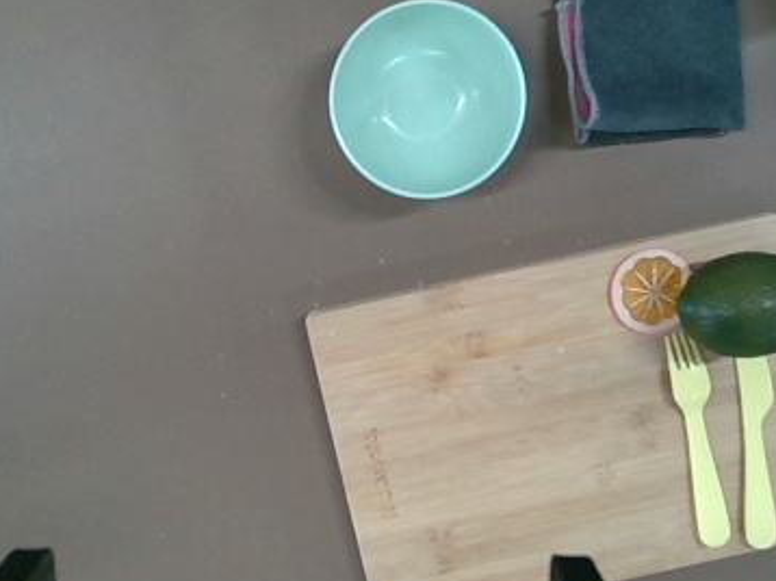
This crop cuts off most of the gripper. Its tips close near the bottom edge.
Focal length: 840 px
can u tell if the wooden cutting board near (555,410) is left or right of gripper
right

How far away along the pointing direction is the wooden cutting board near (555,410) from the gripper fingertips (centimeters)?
40.7 cm

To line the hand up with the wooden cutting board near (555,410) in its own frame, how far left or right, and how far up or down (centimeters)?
right by 14.7 cm and down by 8.5 cm

